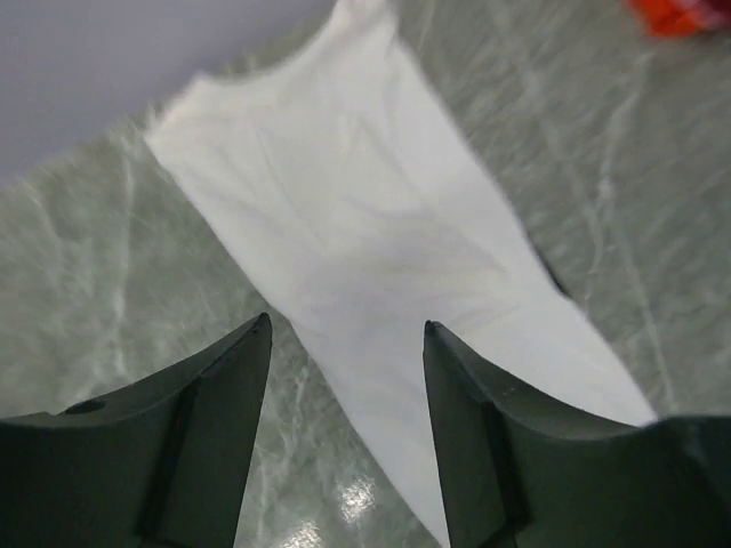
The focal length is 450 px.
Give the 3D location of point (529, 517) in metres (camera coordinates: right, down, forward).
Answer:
(0.023, 0.034, 0.062)

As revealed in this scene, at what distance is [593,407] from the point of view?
1.223 feet

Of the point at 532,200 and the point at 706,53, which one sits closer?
the point at 532,200

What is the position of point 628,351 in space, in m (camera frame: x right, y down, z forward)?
(0.230, 0.064, 0.385)

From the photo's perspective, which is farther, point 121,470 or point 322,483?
point 322,483

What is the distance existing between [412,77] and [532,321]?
22.8 centimetres

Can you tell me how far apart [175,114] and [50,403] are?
22.7 cm

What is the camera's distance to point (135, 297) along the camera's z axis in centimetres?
32.6

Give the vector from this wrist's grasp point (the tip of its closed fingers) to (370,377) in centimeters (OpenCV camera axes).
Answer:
(1.1, 6.0, 19.7)

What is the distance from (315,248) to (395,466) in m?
0.18

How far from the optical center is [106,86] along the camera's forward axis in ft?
1.01

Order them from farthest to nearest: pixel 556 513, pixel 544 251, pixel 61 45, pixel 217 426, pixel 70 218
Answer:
pixel 544 251
pixel 70 218
pixel 61 45
pixel 217 426
pixel 556 513

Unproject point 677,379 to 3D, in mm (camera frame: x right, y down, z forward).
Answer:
(276, 90, 389)

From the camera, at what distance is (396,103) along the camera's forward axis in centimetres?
36.7

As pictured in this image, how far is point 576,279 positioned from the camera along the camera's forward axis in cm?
38.5

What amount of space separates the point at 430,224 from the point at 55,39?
0.967 ft

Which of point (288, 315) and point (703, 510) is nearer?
point (703, 510)

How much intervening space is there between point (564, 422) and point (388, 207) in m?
0.30

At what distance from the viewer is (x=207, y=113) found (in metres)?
0.34

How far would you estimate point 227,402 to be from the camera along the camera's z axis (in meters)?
0.10

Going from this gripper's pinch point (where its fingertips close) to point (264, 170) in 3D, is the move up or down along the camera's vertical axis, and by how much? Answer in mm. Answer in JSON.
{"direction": "up", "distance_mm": 99}

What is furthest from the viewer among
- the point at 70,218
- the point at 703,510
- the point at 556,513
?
the point at 70,218

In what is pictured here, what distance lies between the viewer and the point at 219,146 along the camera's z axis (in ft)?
1.10

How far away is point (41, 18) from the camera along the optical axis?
29.5 centimetres

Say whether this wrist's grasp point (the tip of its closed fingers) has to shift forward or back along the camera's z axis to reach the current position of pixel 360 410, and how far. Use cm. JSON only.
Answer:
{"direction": "forward", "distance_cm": 19.3}

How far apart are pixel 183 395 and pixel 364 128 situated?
12.60 inches

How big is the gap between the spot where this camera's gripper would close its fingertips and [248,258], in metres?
0.21
